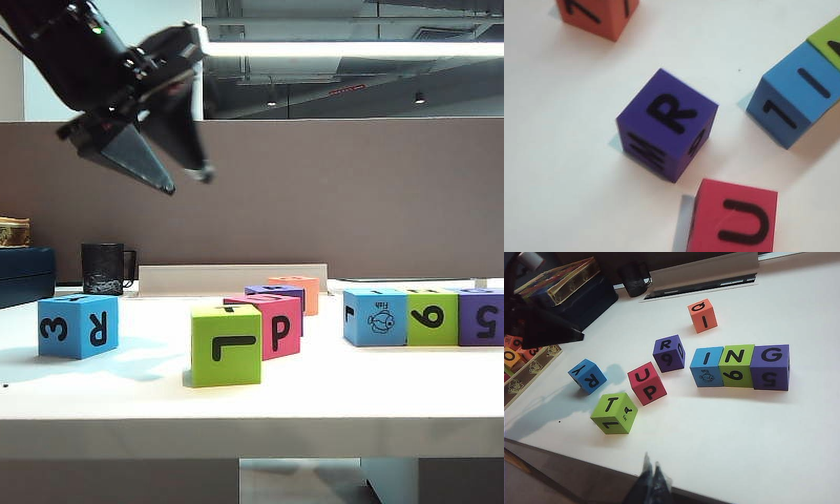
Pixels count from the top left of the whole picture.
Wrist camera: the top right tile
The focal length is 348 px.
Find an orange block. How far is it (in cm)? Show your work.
Position in the image: (596, 5)
Opposite edges: (559, 12), (634, 12)
Span in pixels = 634 − 559 = 75 px
Physical span ≈ 6.2 cm
Depth = focal length × physical span / span in pixels = 348 × 6.2 / 75 = 28.8 cm
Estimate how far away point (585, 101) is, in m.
0.286
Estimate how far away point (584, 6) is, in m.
0.280
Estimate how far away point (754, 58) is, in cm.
32.3
